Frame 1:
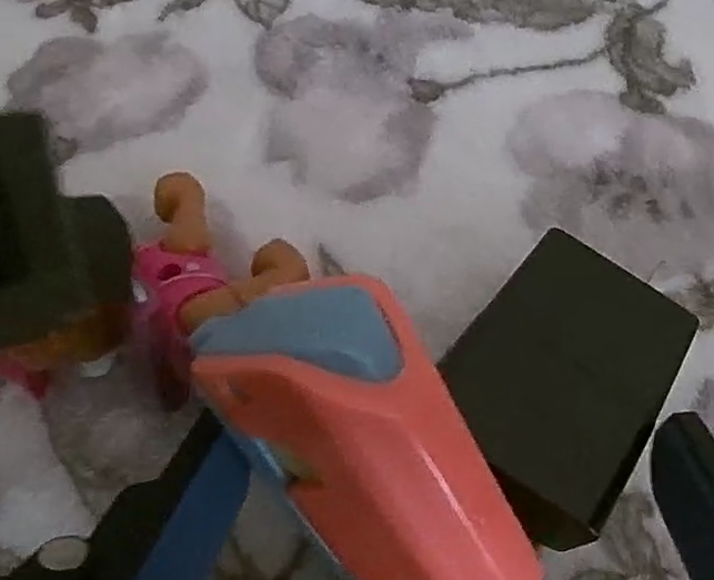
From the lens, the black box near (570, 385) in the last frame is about 0.118m away.
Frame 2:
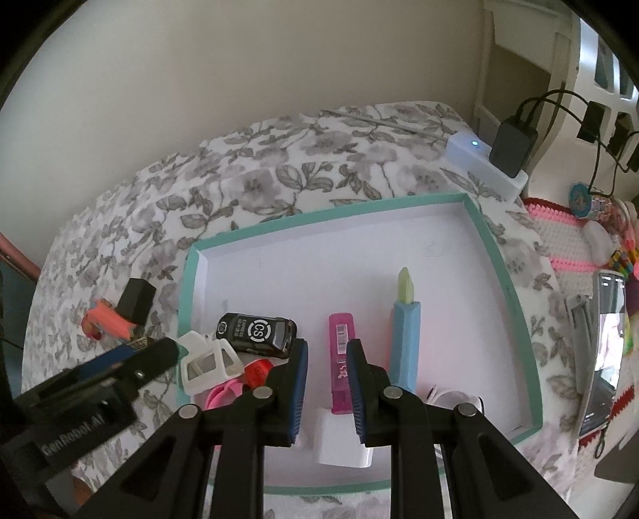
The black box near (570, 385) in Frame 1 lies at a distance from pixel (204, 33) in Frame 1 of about 0.147m.
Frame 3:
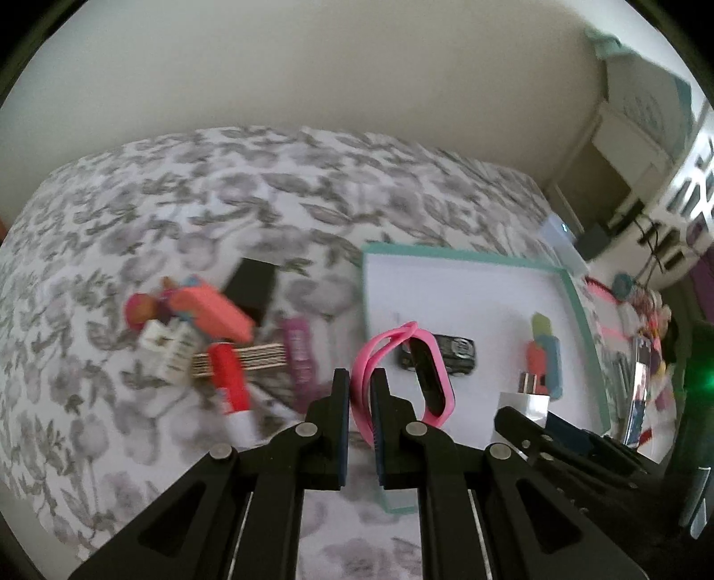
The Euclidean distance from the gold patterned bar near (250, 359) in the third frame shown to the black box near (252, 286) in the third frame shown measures 0.062m.
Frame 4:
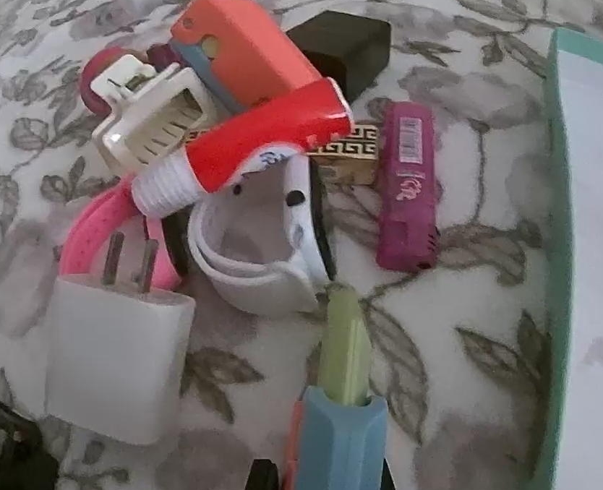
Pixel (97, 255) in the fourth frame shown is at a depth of 0.171m.
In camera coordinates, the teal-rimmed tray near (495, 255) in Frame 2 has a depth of 0.181m.
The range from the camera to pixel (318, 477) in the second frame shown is 0.149m.
